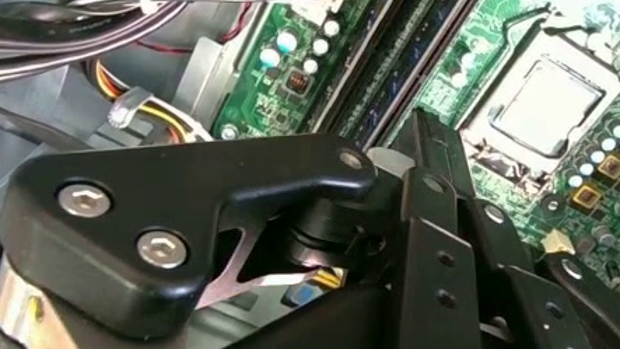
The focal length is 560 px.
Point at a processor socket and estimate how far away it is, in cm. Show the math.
Location: (552, 91)
Edges: (502, 155), (585, 50)
Apparent span = sqrt((585 - 502)^2 + (155 - 50)^2) = 134 px
Real span: about 5.5 cm
Depth = focal length * real span / apparent span = 560 * 5.5 / 134 = 23.0 cm
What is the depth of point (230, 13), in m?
0.231
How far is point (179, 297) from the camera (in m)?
0.071
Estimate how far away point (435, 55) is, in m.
0.222
